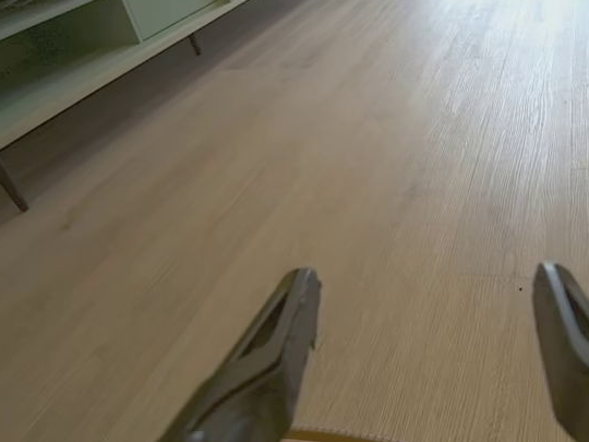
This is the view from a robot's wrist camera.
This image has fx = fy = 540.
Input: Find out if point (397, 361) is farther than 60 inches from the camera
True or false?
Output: false
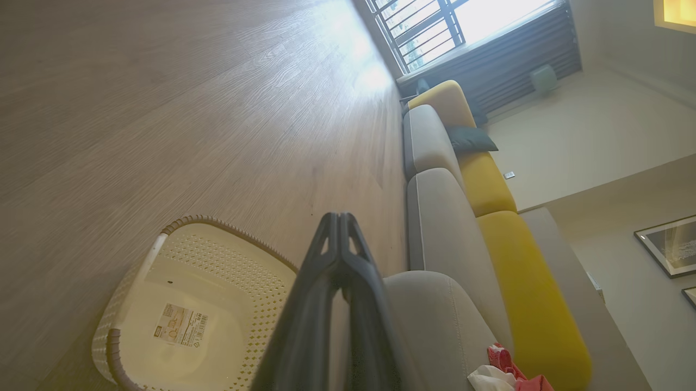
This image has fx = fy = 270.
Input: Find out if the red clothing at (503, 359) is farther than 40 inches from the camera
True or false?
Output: false
